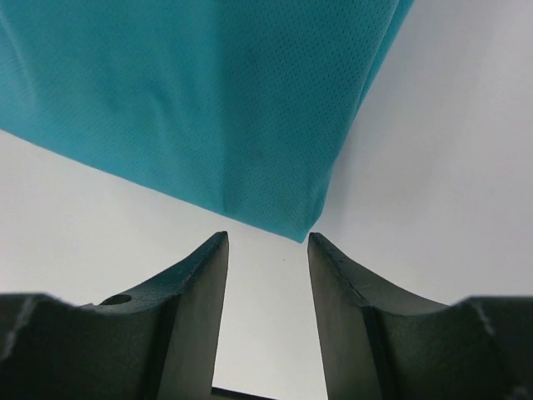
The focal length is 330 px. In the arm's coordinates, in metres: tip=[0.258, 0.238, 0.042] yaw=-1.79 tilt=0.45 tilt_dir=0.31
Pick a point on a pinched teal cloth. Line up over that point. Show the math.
Pinched teal cloth: pixel (221, 104)
Going straight down, the gripper lands at: (274, 223)
Offset right in the picture ~ -0.018 m
Offset up in the picture ~ 0.059 m
Picture right, in the arm's axes = (cos(yaw), sin(yaw)) = (cos(-1.79), sin(-1.79)) = (-0.217, -0.976)
Picture up, in the arm's axes = (-sin(yaw), cos(yaw)) = (0.976, -0.217)
Move = offset right * picture right + offset up * picture up = -0.018 * (-0.217, -0.976) + 0.059 * (0.976, -0.217) = (0.061, 0.005) m
Target = tip + move = (0.258, 0.238) + (0.061, 0.005) = (0.319, 0.243) m
Length of the move = sqrt(0.061**2 + 0.005**2) = 0.061 m
Lined up before moving (within 0.02 m)? 0.061 >= 0.02, so no
